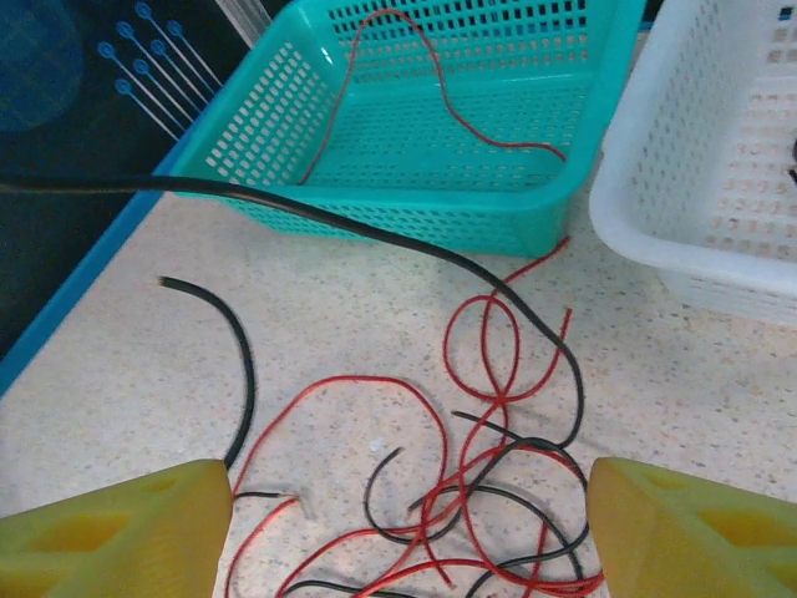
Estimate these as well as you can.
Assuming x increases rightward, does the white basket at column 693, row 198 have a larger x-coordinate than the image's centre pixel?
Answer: yes
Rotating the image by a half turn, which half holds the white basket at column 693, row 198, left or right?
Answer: left
